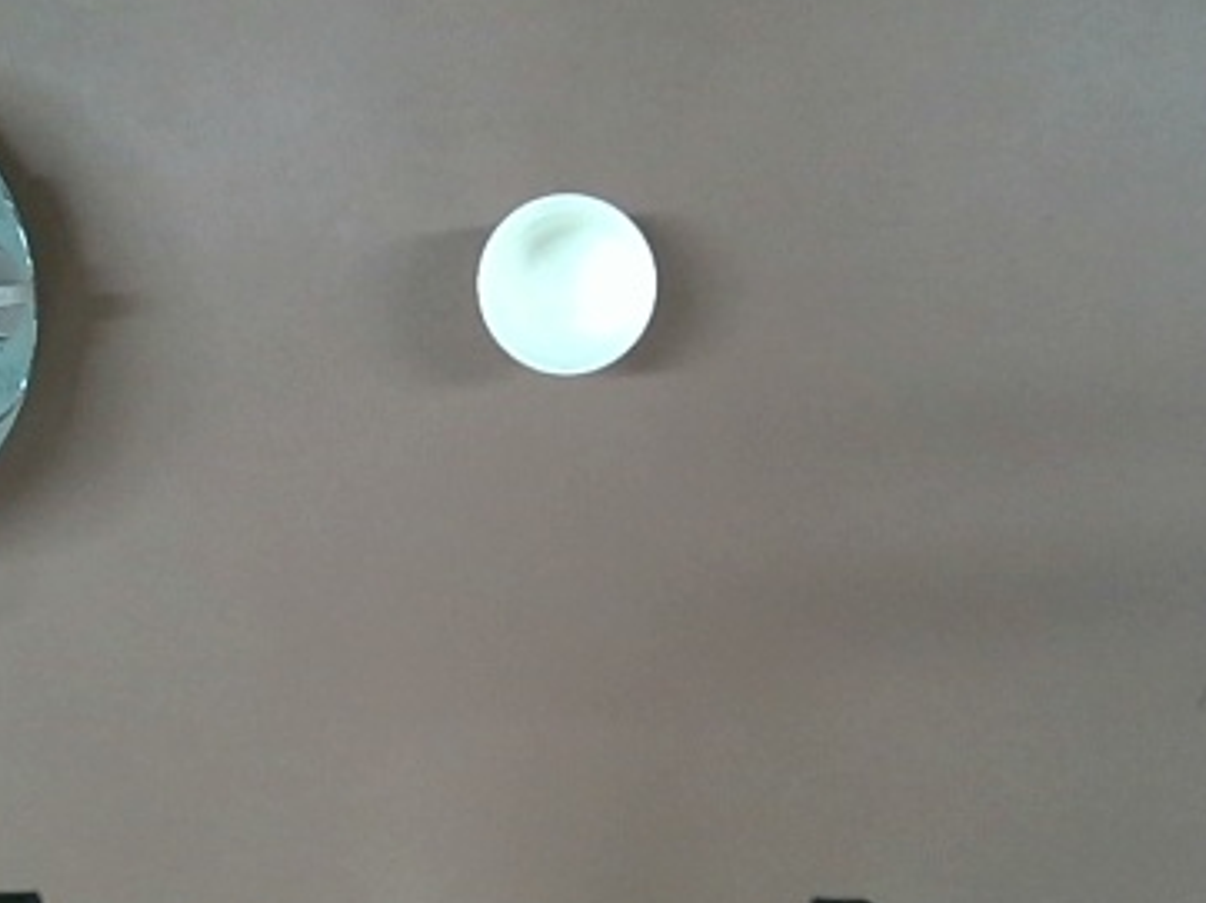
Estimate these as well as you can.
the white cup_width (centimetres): 7.6
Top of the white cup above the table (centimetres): 8.0
